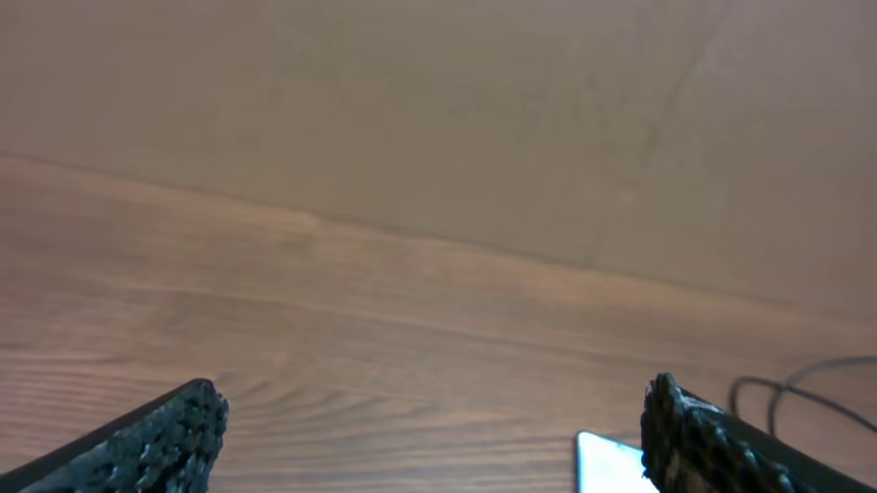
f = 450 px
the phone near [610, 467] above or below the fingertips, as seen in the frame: below
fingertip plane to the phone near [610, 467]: 6.9 inches
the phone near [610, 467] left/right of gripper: right
